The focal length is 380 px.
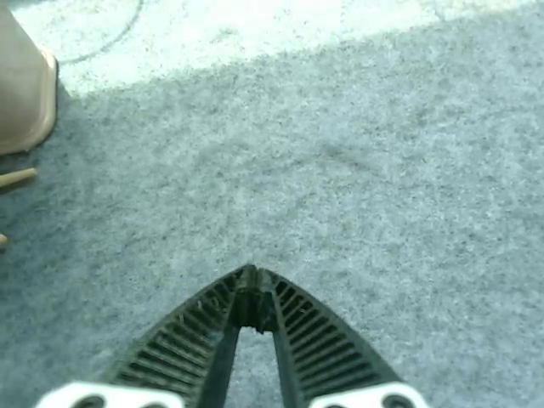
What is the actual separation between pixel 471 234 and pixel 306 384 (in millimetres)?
119

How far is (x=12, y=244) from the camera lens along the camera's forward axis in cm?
17.2

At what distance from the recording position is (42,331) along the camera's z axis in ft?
0.509

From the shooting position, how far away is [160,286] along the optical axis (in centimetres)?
16.3

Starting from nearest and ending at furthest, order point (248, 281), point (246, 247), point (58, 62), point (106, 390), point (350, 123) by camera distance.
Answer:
point (106, 390)
point (248, 281)
point (246, 247)
point (350, 123)
point (58, 62)

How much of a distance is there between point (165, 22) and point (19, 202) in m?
0.130

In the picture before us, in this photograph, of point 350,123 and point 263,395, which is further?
point 350,123

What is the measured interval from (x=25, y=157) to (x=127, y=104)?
5.6 centimetres

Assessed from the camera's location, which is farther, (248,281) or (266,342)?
(266,342)

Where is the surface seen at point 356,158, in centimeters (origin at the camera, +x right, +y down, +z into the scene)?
(3.6, -2.2, 18.6)

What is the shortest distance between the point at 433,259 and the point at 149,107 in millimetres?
159

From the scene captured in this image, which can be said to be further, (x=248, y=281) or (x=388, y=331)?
(x=388, y=331)

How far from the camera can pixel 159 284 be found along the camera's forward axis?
163mm

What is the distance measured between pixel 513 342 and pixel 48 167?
22.1cm

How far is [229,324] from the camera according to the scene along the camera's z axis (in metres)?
0.104

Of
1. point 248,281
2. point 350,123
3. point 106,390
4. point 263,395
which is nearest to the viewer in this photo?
point 106,390

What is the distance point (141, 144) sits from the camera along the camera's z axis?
0.193m

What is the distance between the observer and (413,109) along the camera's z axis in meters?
0.197

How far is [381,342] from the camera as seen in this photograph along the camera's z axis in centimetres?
15.1

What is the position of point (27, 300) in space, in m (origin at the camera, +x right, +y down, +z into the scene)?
(-0.106, 0.040, 0.160)

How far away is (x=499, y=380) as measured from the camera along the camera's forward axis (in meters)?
0.144

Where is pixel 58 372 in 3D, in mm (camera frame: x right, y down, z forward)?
(-87, 65, 149)

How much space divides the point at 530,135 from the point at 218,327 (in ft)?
0.582
